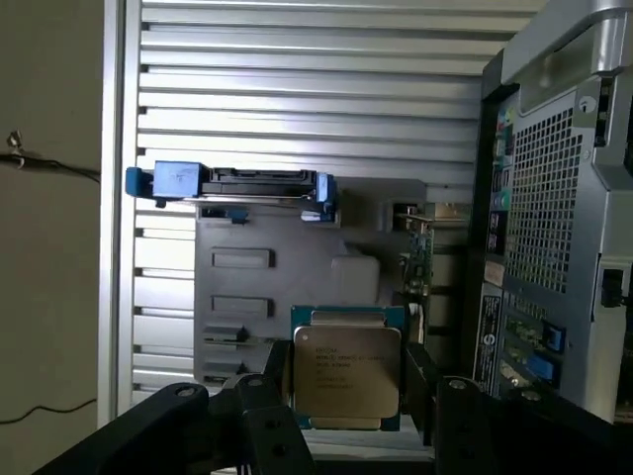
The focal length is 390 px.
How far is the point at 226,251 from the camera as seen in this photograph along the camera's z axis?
359mm

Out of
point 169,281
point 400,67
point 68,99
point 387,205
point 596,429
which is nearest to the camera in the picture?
point 596,429

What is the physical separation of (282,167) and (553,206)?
22.7 cm

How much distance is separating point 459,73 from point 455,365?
27.1cm

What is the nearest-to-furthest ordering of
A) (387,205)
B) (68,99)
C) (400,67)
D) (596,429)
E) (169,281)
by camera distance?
(596,429) < (387,205) < (400,67) < (169,281) < (68,99)

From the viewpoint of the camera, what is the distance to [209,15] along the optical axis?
363 millimetres

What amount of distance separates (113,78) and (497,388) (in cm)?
45.5

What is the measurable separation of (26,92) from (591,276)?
1.563m

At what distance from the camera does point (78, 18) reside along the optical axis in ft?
3.938

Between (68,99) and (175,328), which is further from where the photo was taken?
(68,99)

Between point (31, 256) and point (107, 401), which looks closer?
point (107, 401)

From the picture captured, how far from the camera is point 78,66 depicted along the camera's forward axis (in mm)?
1208

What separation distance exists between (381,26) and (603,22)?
0.657 ft

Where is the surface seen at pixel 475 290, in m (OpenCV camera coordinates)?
(0.143, 0.043, 0.348)

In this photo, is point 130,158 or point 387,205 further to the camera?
point 130,158

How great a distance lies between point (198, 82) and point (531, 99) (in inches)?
11.25

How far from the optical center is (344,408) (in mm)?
139

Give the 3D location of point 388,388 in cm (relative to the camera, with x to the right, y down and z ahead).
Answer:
(2.6, 5.2, 13.8)

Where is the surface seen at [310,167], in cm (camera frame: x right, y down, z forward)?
(-0.6, -7.0, 36.8)

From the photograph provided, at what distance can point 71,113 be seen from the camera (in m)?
1.218

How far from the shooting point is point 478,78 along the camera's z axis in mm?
352

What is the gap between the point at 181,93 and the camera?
37.0 centimetres

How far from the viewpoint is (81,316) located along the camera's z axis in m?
1.245
